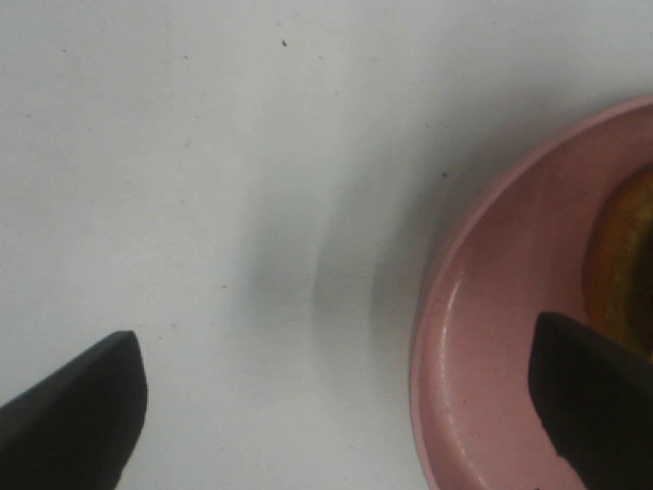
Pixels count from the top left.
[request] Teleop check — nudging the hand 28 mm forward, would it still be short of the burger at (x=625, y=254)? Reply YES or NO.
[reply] YES
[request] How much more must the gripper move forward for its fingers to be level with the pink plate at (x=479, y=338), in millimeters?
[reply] 75
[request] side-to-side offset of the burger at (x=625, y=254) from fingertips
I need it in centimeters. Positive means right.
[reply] +11.2
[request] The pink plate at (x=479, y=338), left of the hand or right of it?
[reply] right
